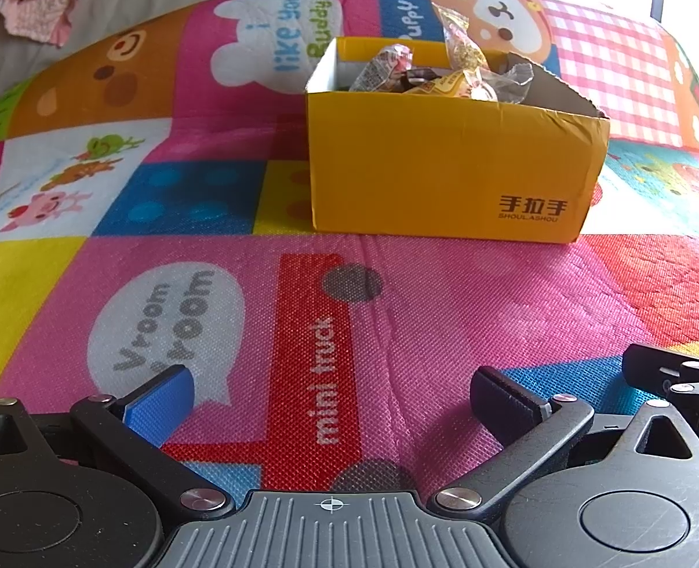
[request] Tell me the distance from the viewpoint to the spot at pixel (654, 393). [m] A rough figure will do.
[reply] 0.14
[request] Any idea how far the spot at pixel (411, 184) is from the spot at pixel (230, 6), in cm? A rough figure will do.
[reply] 33
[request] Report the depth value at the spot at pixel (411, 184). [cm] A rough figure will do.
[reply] 21
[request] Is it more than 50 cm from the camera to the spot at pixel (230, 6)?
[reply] no
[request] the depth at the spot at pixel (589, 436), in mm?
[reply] 83
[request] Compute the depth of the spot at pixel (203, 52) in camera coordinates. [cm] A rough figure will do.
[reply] 36
